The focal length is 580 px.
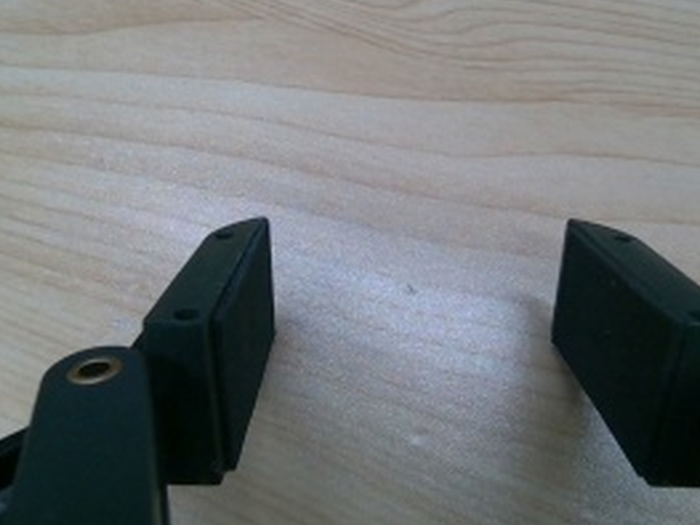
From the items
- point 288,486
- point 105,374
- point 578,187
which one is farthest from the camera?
point 578,187

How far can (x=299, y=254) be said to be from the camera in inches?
4.52

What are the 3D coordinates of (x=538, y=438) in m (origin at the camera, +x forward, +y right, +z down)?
(0.097, 0.032, 0.029)

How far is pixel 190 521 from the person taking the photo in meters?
0.093

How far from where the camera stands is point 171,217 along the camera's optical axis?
0.120m

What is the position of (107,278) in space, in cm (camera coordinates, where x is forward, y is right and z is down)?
(11.3, -4.7, 0.3)

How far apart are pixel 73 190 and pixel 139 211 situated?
0.053 feet

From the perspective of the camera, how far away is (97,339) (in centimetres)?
10.8

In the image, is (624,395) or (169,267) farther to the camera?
(169,267)

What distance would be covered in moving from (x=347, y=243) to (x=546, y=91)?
0.204 feet

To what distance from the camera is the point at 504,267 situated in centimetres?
11.2

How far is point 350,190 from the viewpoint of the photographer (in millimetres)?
121

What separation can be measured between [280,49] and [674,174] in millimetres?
96

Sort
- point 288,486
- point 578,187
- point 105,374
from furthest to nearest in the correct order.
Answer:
point 578,187
point 288,486
point 105,374

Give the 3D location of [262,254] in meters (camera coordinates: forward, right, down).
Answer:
(0.088, -0.013, -0.001)

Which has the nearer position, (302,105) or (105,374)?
(105,374)

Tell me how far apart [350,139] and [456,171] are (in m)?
0.025

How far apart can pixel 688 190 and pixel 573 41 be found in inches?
1.90

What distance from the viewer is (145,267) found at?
0.375ft

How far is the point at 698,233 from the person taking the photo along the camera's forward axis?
0.115 metres

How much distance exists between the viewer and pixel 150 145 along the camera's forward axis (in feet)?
0.422

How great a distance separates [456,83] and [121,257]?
0.275 ft

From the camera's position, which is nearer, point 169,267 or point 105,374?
point 105,374
